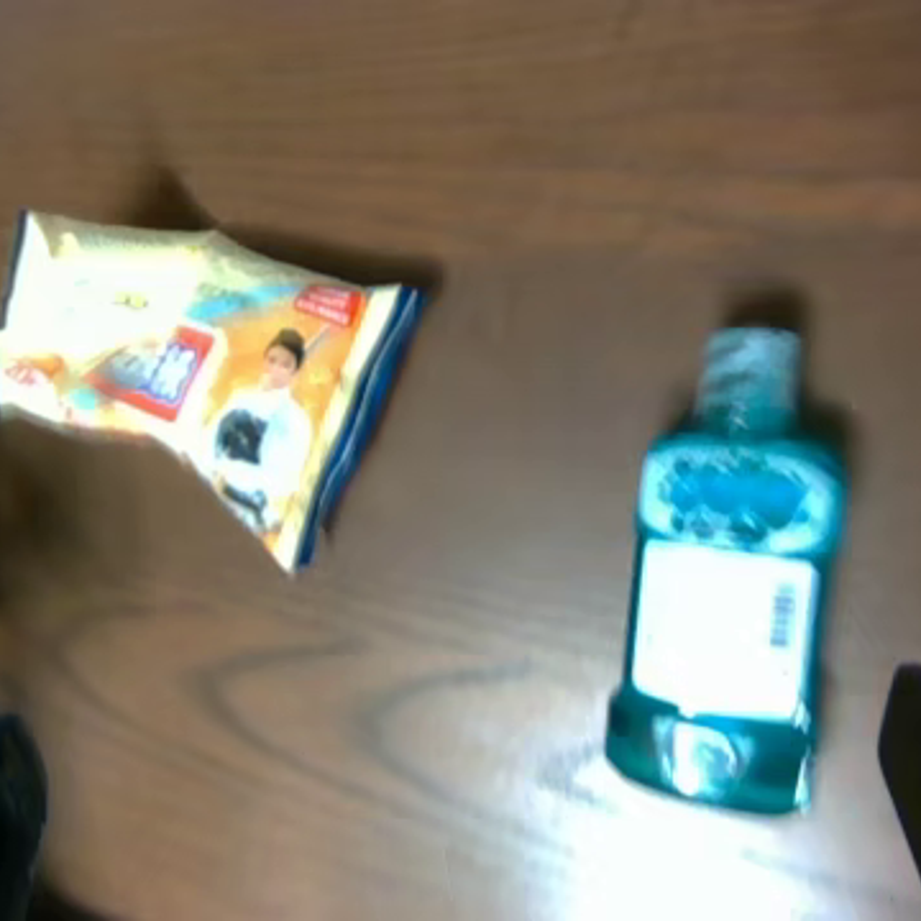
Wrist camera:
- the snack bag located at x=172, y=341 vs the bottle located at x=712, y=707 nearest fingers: The bottle
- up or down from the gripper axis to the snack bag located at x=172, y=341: Down
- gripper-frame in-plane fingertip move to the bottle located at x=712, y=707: Right: 9.7 cm, down: 13.1 cm
